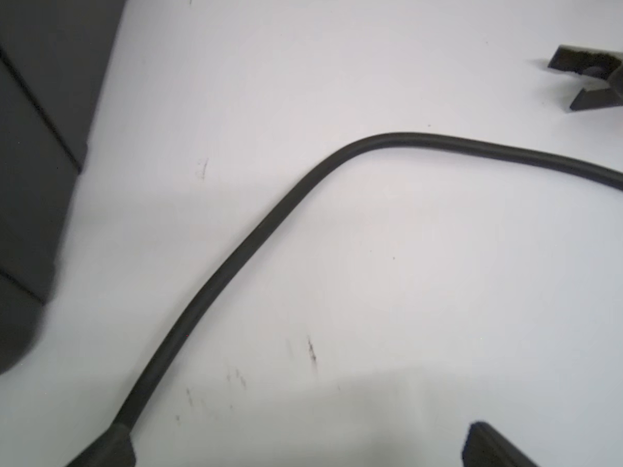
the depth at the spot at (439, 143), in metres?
The spot at (439, 143) sits about 0.190 m away.
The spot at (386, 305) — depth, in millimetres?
Roughly 146 mm from the viewpoint.
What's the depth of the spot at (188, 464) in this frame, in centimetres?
I'd say 11.5 cm.
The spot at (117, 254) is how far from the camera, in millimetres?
I'd estimate 157 mm.
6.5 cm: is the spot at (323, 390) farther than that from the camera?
yep
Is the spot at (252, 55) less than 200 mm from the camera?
nope
